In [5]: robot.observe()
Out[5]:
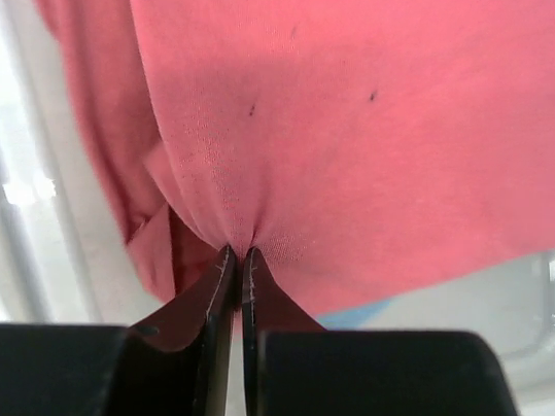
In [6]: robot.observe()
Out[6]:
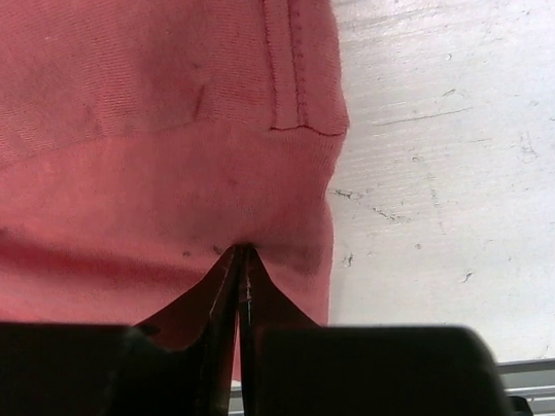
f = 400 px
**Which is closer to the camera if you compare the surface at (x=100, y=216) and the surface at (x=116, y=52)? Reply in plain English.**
The surface at (x=116, y=52).

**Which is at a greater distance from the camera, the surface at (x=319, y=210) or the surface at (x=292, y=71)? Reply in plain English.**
The surface at (x=319, y=210), I'd say.

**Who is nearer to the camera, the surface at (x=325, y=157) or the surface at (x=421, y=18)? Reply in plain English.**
The surface at (x=421, y=18) is closer to the camera.

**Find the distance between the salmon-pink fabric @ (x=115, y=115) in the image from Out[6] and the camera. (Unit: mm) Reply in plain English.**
The camera is 113 mm from the salmon-pink fabric @ (x=115, y=115) in the image from Out[6].

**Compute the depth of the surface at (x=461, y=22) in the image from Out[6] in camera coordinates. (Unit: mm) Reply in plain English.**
Roughly 100 mm from the viewpoint.

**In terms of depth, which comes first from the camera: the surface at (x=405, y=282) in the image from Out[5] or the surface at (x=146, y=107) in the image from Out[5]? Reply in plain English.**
The surface at (x=146, y=107) in the image from Out[5] is nearer.

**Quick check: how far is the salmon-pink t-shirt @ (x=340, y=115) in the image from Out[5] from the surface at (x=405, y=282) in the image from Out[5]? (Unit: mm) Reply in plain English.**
97 mm

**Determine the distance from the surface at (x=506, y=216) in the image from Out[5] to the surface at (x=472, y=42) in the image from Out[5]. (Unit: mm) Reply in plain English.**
Roughly 93 mm.

